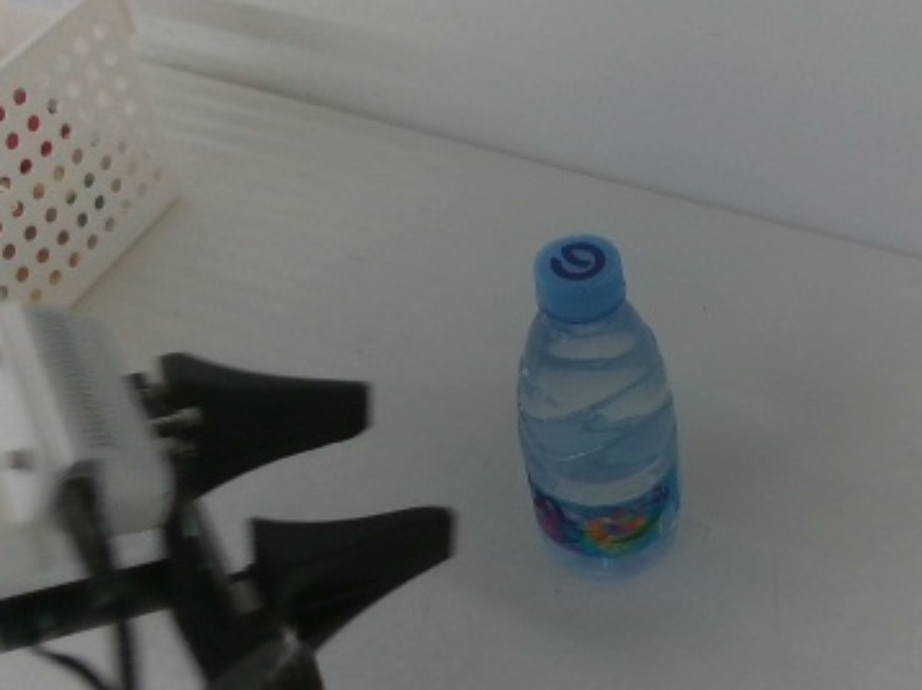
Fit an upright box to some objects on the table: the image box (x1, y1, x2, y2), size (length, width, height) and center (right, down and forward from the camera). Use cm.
- clear plastic water bottle: [518, 234, 680, 577]; [5.8, 3.1, 17.8]; [5.6, 3.9, 45.7] cm

